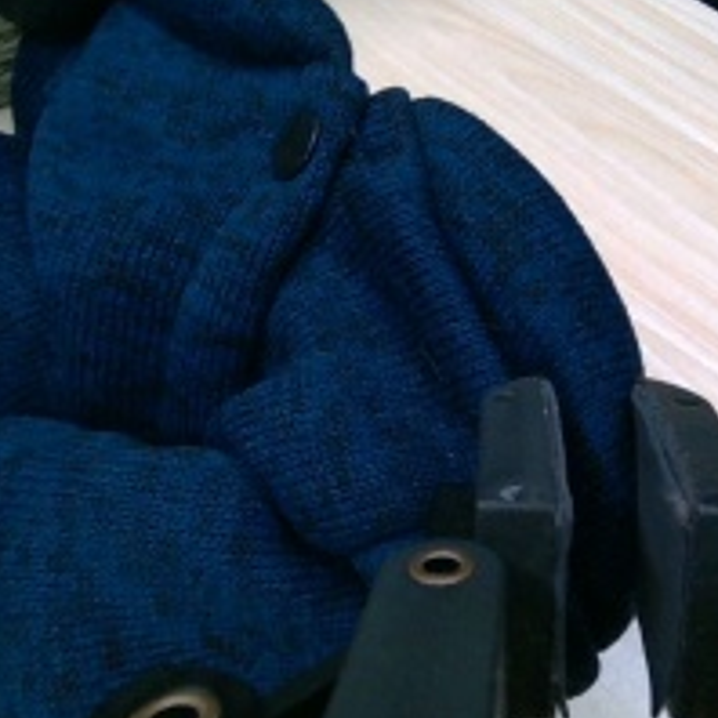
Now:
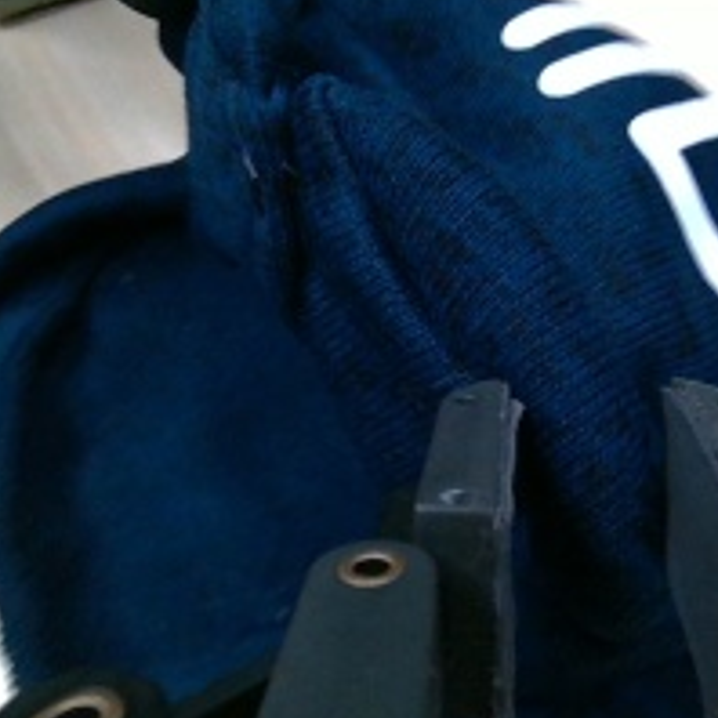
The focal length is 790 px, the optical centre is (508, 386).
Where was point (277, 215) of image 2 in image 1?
moved
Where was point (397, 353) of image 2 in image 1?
moved
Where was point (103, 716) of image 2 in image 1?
on the gripper
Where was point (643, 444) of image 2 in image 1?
moved
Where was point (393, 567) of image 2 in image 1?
on the gripper
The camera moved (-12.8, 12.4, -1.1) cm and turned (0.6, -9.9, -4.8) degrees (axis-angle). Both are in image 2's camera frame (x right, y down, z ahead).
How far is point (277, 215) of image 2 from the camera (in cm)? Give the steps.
Same point in image 1: it moved, so can't triangulate
Depth ≈ 11.1 cm
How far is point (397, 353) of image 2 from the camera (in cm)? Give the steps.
Same point in image 1: it moved, so can't triangulate
Depth ≈ 10.9 cm
